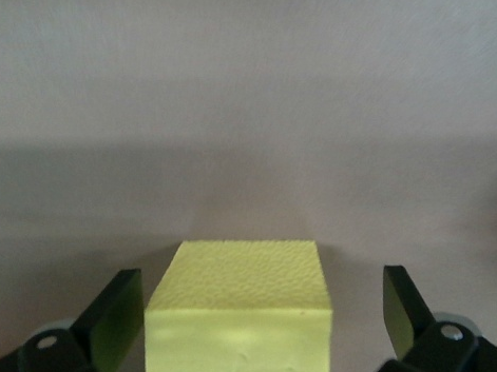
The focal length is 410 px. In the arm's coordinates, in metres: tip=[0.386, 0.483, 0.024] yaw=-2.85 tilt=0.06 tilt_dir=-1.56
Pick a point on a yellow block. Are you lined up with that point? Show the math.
Yellow block: at (240, 308)
Where the gripper would land: (263, 274)
Offset right in the image ≈ -0.006 m
Offset up in the image ≈ 0.006 m (measured parallel to the ground, though from here the point appears below the landing spot)
Image right, in the arm's axes = (cos(yaw), sin(yaw)) = (cos(-2.85), sin(-2.85)) = (-0.958, -0.287)
Image up, in the arm's axes = (-sin(yaw), cos(yaw)) = (0.287, -0.958)
Move = offset right × image right + offset up × image up = -0.006 × (-0.958, -0.287) + 0.006 × (0.287, -0.958) = (0.007, -0.004) m
Goal = tip + move = (0.386, 0.483) + (0.007, -0.004) = (0.393, 0.479) m
Length of the move = √(0.007² + (-0.004)²) = 0.008 m
Lined up (within 0.02 m)? 0.008 < 0.02, so yes
